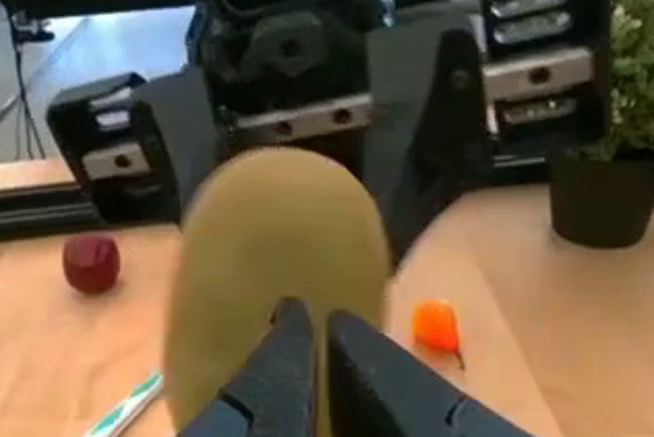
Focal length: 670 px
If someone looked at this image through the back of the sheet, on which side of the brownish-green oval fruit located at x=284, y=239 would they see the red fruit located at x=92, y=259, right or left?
right
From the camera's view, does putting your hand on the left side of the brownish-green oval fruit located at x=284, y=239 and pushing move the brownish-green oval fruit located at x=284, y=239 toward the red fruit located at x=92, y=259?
no
